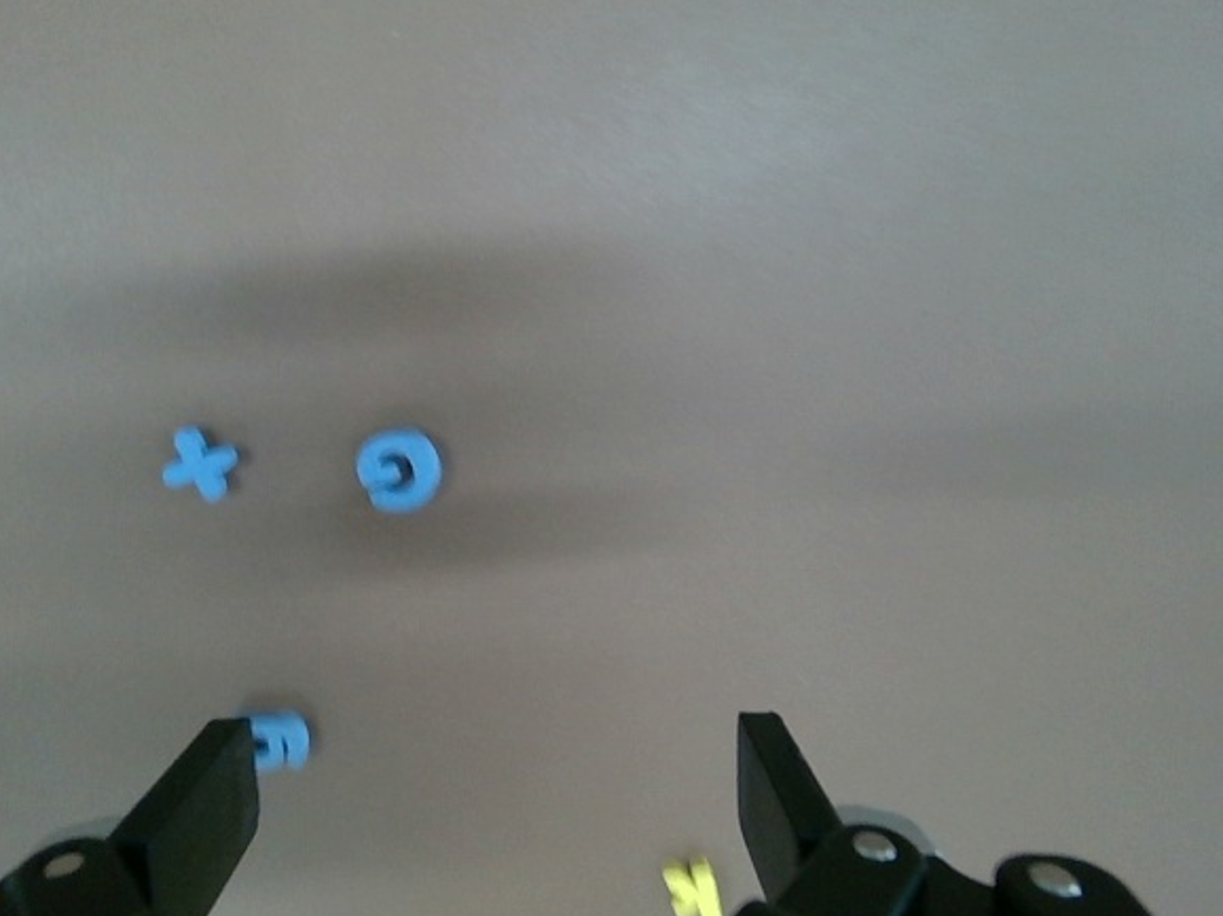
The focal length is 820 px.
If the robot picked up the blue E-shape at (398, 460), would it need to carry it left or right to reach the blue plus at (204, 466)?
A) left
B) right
A
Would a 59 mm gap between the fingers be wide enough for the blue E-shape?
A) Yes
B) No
A
